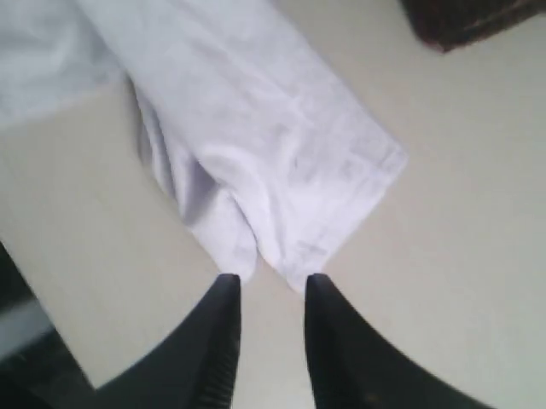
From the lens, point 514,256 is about 44.7 cm away.
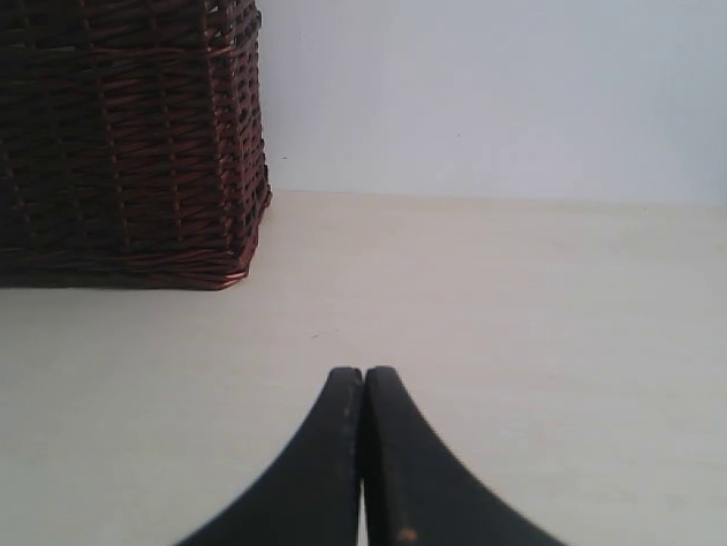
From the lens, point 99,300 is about 48.7 cm away.
